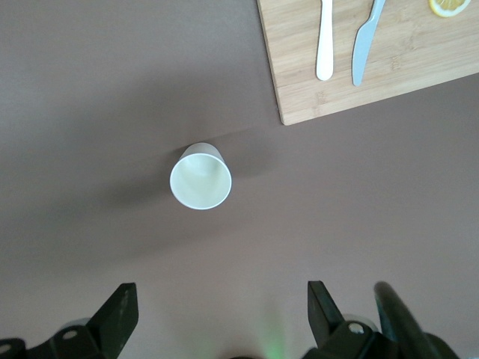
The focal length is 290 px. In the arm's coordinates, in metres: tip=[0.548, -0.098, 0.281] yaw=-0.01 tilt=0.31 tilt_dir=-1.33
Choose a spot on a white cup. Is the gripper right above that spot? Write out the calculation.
White cup: at (200, 179)
Going straight down, the gripper lands at: (215, 155)
Offset right in the image ≈ -0.025 m
Offset up in the image ≈ -0.048 m
Image right, in the arm's axes = (cos(yaw), sin(yaw)) = (cos(-0.01), sin(-0.01)) = (1.000, -0.010)
Image up, in the arm's axes = (-sin(yaw), cos(yaw)) = (0.010, 1.000)
Move = offset right * image right + offset up * image up = -0.025 * (1.000, -0.010) + (-0.048) * (0.010, 1.000) = (-0.025, -0.048) m
Target = tip + move = (0.548, -0.098) + (-0.025, -0.048) = (0.523, -0.146) m
Distance to move = sqrt((-0.025)^2 + (-0.048)^2) = 0.054 m
Lined up (within 0.02 m)? 0.054 >= 0.02, so no
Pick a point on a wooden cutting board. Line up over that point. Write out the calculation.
Wooden cutting board: at (421, 50)
Going straight down, the gripper lands at: (215, 155)
Offset right in the image ≈ 0.285 m
Offset up in the image ≈ 0.122 m
Image right, in the arm's axes = (cos(yaw), sin(yaw)) = (cos(-0.01), sin(-0.01)) = (1.000, -0.010)
Image up, in the arm's axes = (-sin(yaw), cos(yaw)) = (0.010, 1.000)
Move = offset right * image right + offset up * image up = 0.285 * (1.000, -0.010) + 0.122 * (0.010, 1.000) = (0.286, 0.119) m
Target = tip + move = (0.548, -0.098) + (0.286, 0.119) = (0.834, 0.021) m
Distance to move = sqrt(0.286^2 + 0.119^2) = 0.310 m
Lined up before the move (within 0.02 m)? 0.310 >= 0.02, so no
